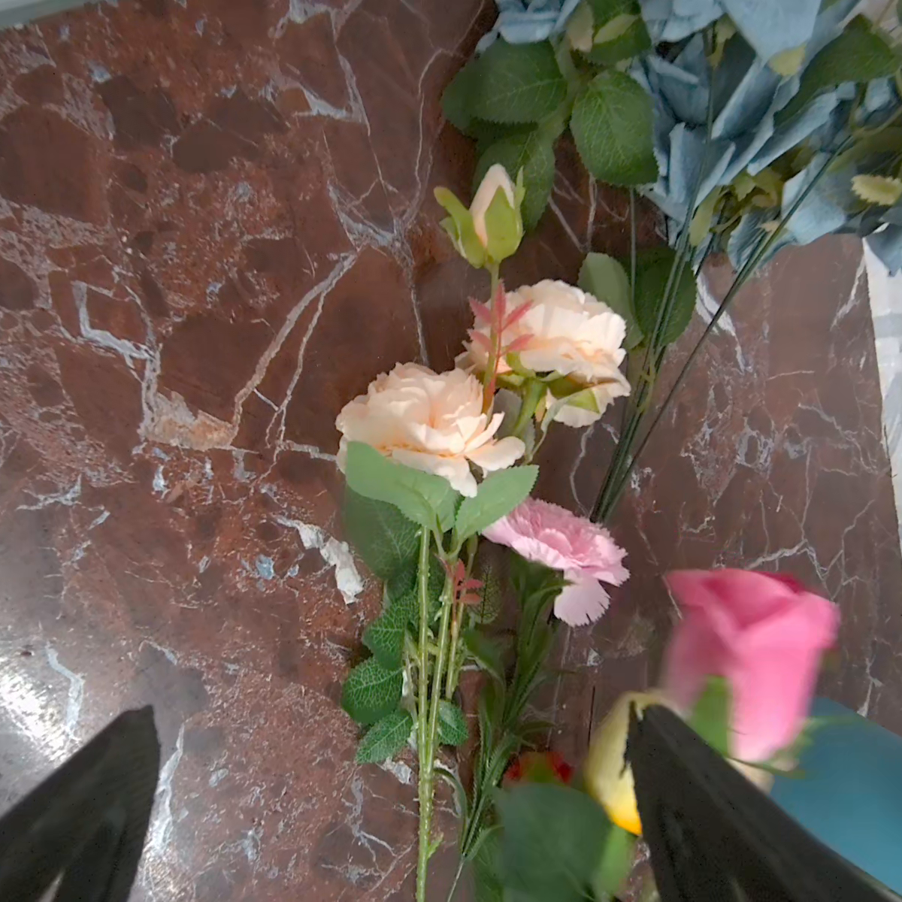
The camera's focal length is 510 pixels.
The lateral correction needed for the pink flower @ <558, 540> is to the right.
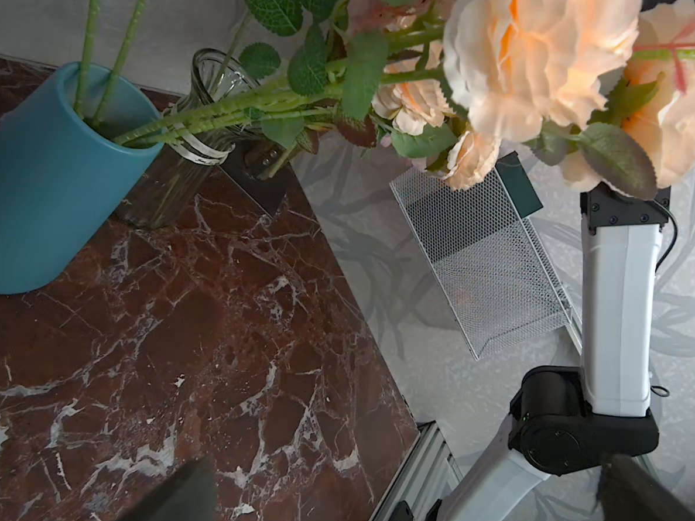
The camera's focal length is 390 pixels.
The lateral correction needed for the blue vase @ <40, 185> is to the left.
